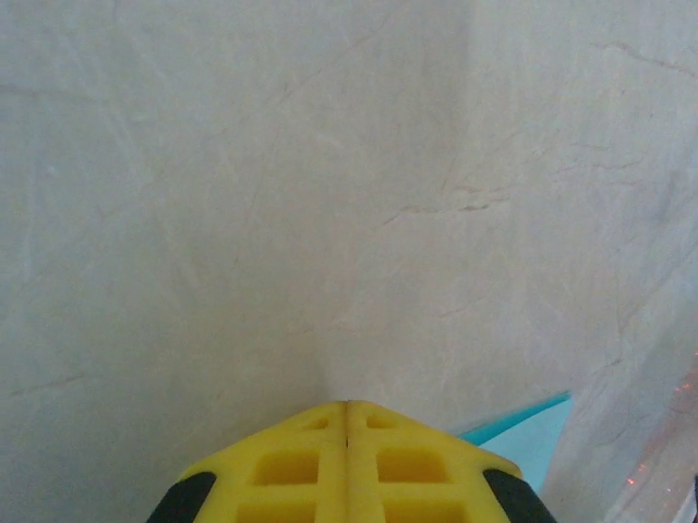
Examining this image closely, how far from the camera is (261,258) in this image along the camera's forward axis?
78 mm

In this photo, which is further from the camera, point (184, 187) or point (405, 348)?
point (405, 348)

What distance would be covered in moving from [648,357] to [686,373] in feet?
0.218

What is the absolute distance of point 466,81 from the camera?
9.1 centimetres

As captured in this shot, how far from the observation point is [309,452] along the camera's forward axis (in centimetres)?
7.0

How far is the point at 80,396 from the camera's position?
0.068 m

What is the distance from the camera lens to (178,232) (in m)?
0.069

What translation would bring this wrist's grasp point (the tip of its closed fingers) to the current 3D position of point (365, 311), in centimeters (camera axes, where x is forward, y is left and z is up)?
(0.2, -0.4, 2.5)

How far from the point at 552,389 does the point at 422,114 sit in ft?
0.390

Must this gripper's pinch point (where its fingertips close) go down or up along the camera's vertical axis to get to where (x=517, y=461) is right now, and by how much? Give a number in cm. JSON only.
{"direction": "down", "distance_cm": 3.9}

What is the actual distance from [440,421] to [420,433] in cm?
5.4

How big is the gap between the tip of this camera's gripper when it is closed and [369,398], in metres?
0.013

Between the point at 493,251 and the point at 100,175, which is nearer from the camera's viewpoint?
the point at 100,175

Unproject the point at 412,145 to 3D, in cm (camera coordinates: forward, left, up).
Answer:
(8.8, -1.4, 2.4)

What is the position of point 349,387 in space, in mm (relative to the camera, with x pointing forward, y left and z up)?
(100, -2, -29)

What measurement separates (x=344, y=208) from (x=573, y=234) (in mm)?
85

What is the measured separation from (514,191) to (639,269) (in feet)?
0.306

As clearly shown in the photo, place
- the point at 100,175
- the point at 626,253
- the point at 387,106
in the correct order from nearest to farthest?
the point at 100,175 < the point at 387,106 < the point at 626,253

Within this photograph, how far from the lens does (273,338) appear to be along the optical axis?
0.084 m

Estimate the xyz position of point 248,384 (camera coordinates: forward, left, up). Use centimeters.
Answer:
(8.4, 1.9, -2.4)

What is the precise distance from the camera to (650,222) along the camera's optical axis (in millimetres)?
158

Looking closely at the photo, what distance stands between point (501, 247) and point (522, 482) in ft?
0.218

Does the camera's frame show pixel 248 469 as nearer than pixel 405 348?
Yes

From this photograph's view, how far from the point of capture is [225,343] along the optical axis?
3.11 inches

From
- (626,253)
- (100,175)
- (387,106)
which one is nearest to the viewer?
(100,175)

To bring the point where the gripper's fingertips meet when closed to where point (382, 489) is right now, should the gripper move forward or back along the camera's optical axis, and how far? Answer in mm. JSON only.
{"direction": "back", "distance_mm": 34}

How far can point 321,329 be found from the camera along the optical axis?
0.090m
